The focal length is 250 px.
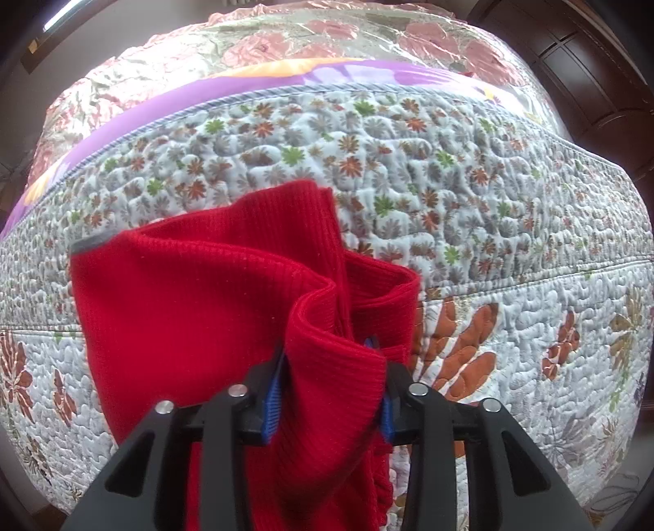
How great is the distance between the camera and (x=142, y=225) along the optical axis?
13.8cm

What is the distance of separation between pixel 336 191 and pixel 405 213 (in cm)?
4.7

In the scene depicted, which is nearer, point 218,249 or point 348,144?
point 218,249

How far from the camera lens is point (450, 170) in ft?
0.477

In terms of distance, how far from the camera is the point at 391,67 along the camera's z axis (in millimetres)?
150

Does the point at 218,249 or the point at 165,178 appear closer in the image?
the point at 218,249

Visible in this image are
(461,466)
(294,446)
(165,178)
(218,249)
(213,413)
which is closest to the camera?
(213,413)

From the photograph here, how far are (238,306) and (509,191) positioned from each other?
20.9 cm

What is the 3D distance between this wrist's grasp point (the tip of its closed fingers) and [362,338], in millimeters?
26

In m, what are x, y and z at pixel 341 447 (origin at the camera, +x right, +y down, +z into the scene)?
(0.005, 0.062, 0.076)

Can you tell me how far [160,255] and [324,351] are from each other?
0.335 ft

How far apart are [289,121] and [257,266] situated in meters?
0.097

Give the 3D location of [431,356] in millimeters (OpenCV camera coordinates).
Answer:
(78, 59, 168)

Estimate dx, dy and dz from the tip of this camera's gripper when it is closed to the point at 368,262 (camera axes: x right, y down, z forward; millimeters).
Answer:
(25, -44, 15)

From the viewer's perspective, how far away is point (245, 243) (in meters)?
0.127

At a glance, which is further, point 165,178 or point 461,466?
point 461,466

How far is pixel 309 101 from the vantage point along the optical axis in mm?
136

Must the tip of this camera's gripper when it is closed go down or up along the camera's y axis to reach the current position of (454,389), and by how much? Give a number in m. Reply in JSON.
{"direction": "down", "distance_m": 0.055}

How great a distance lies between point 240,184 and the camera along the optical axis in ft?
0.458

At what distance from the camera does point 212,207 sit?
0.461 ft

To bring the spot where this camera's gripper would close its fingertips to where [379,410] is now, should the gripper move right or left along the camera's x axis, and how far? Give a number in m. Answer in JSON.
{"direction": "right", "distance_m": 0.018}

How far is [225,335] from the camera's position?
11.7 cm

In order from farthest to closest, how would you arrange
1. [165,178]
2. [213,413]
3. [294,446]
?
1. [165,178]
2. [294,446]
3. [213,413]

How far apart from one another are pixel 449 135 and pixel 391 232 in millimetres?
86

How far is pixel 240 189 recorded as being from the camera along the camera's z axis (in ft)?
0.459

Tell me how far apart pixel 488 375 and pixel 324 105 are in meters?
0.250

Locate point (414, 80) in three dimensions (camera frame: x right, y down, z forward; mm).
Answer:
(69, -156, 143)
